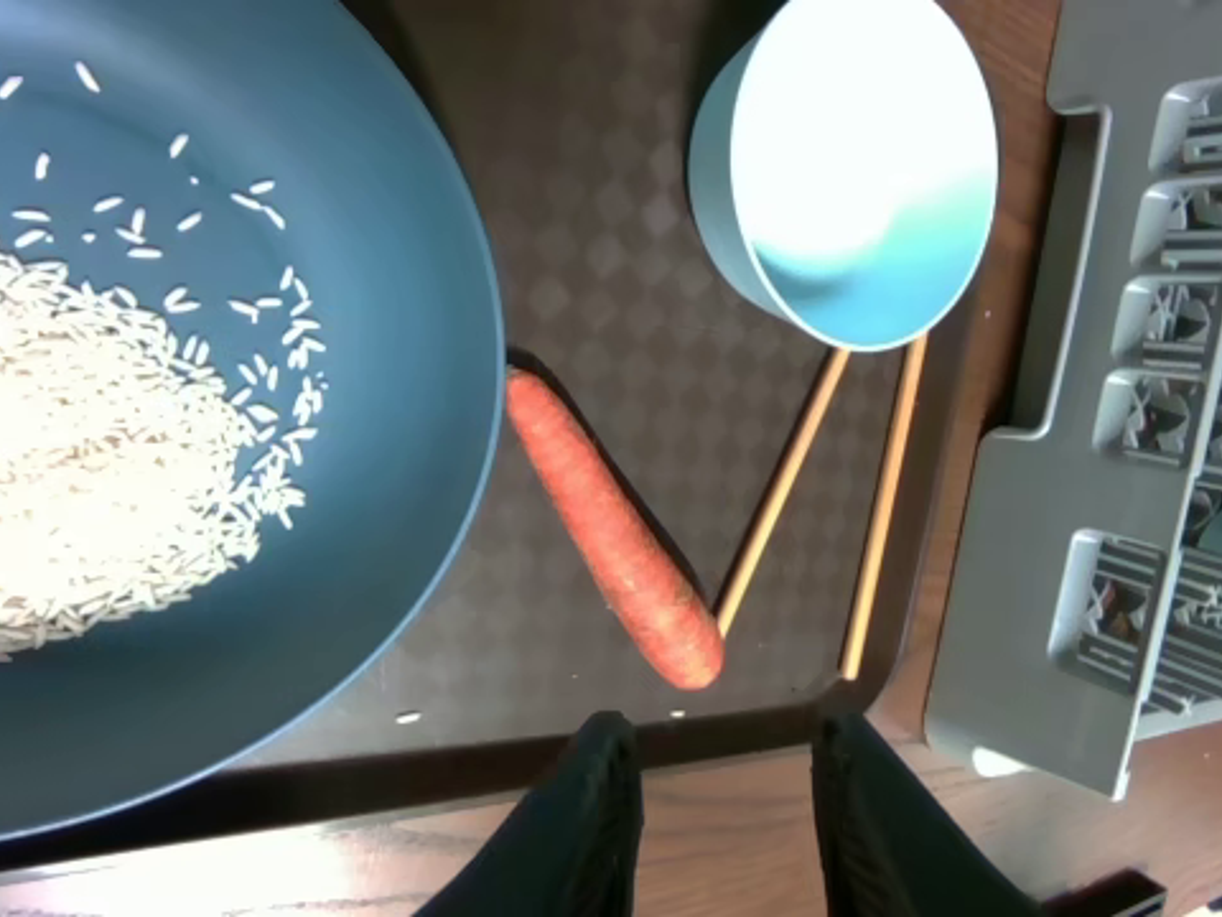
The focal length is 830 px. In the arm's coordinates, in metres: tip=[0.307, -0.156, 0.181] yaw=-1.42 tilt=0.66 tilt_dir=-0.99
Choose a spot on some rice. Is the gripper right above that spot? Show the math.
Rice: at (77, 436)
Where the gripper would land: (378, 481)
Error right in the image ~ -0.065 m
Error up in the image ~ 0.017 m
Image right, in the arm's axes = (cos(yaw), sin(yaw)) = (cos(-1.42), sin(-1.42)) = (0.150, -0.989)
Image up, in the arm's axes = (-sin(yaw), cos(yaw)) = (0.989, 0.150)
Move = error right * image right + error up * image up = -0.065 * (0.150, -0.989) + 0.017 * (0.989, 0.150) = (0.007, 0.067) m
Target = tip + move = (0.307, -0.156) + (0.007, 0.067) = (0.314, -0.089) m
Length of the move = sqrt(0.007**2 + 0.067**2) = 0.067 m
Lined up (within 0.02 m)? 0.067 >= 0.02, so no
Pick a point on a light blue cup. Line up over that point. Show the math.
Light blue cup: at (841, 169)
Where the gripper would land: (378, 481)
Error right in the image ~ 0.177 m
Error up in the image ~ 0.099 m
Image right, in the arm's axes = (cos(yaw), sin(yaw)) = (cos(-1.42), sin(-1.42)) = (0.150, -0.989)
Image up, in the arm's axes = (-sin(yaw), cos(yaw)) = (0.989, 0.150)
Move = error right * image right + error up * image up = 0.177 * (0.150, -0.989) + 0.099 * (0.989, 0.150) = (0.124, -0.160) m
Target = tip + move = (0.307, -0.156) + (0.124, -0.160) = (0.431, -0.316) m
Length of the move = sqrt(0.124**2 + (-0.160)**2) = 0.202 m
Lined up to begin with (within 0.02 m)? 0.202 >= 0.02, so no
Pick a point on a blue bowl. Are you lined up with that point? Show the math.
Blue bowl: at (62, 734)
Where the gripper would land: (378, 481)
Error right in the image ~ -0.075 m
Error up in the image ~ -0.050 m
Image right, in the arm's axes = (cos(yaw), sin(yaw)) = (cos(-1.42), sin(-1.42)) = (0.150, -0.989)
Image up, in the arm's axes = (-sin(yaw), cos(yaw)) = (0.989, 0.150)
Move = error right * image right + error up * image up = -0.075 * (0.150, -0.989) + (-0.050) * (0.989, 0.150) = (-0.061, 0.067) m
Target = tip + move = (0.307, -0.156) + (-0.061, 0.067) = (0.246, -0.089) m
Length of the move = sqrt((-0.061)**2 + 0.067**2) = 0.091 m
Lined up (within 0.02 m)? 0.091 >= 0.02, so no
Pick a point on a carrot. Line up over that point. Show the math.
Carrot: at (645, 587)
Where the gripper would land: (378, 481)
Error right in the image ~ 0.081 m
Error up in the image ~ -0.045 m
Image right, in the arm's axes = (cos(yaw), sin(yaw)) = (cos(-1.42), sin(-1.42)) = (0.150, -0.989)
Image up, in the arm's axes = (-sin(yaw), cos(yaw)) = (0.989, 0.150)
Move = error right * image right + error up * image up = 0.081 * (0.150, -0.989) + (-0.045) * (0.989, 0.150) = (-0.032, -0.087) m
Target = tip + move = (0.307, -0.156) + (-0.032, -0.087) = (0.275, -0.243) m
Length of the move = sqrt((-0.032)**2 + (-0.087)**2) = 0.093 m
Lined up to begin with (within 0.02 m)? 0.093 >= 0.02, so no
